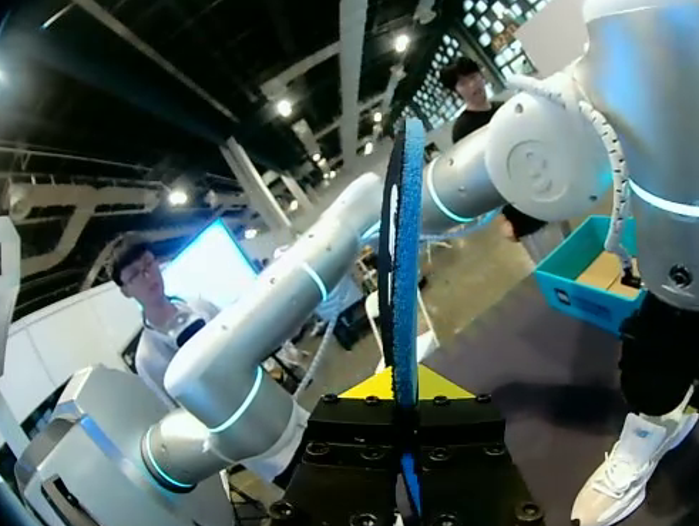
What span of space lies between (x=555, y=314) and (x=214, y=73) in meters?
5.88

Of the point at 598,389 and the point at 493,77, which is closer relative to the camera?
the point at 598,389

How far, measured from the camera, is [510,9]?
3.90 m

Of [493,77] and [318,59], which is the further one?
[493,77]

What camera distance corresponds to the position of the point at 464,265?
11.303ft

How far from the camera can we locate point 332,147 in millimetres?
7316

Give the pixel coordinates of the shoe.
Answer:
(634, 454)

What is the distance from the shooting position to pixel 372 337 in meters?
3.52

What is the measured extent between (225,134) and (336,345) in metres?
4.93

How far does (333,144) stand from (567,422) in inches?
303.57

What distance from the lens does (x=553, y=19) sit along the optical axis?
310.0 centimetres

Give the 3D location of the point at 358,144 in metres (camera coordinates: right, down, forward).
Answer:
(0.138, -3.008, 7.269)

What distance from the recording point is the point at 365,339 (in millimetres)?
3604

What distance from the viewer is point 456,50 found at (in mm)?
5870

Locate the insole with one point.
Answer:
(406, 264)

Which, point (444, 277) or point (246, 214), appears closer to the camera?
point (444, 277)

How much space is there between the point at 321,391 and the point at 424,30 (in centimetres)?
772.0

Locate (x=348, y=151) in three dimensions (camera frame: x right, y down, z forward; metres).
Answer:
(-0.108, -2.813, 7.298)

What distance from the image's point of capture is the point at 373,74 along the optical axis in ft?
21.91
